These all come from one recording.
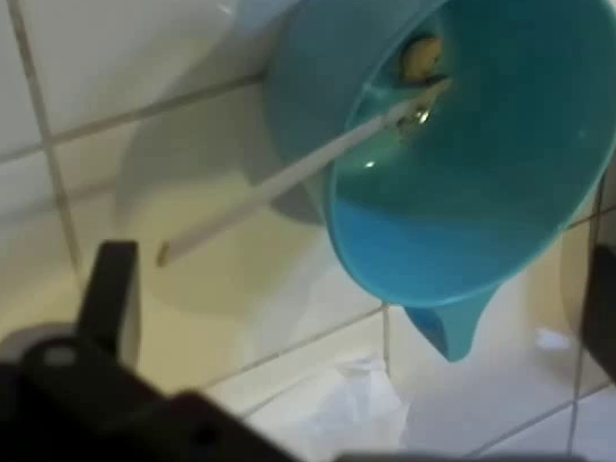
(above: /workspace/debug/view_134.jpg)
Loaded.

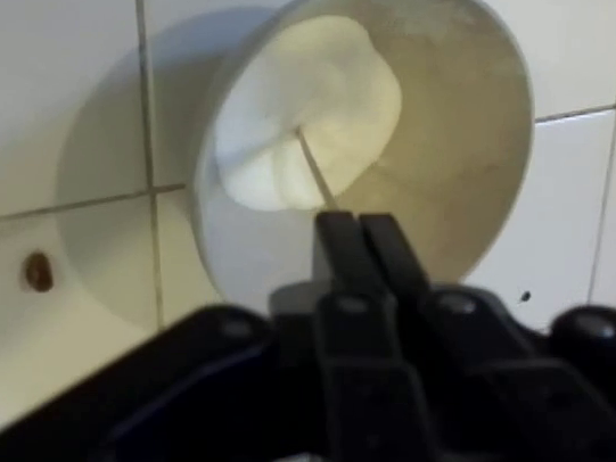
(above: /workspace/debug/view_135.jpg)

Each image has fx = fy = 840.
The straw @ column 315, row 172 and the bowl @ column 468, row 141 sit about 5.9 cm from each other.
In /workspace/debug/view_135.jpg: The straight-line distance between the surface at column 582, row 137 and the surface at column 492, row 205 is 9.8 cm.
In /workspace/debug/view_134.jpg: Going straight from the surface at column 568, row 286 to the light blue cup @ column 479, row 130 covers 14.2 cm.
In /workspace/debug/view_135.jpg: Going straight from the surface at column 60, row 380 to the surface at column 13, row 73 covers 12.2 cm.
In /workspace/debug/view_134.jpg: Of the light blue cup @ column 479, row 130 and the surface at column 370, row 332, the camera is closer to the light blue cup @ column 479, row 130.
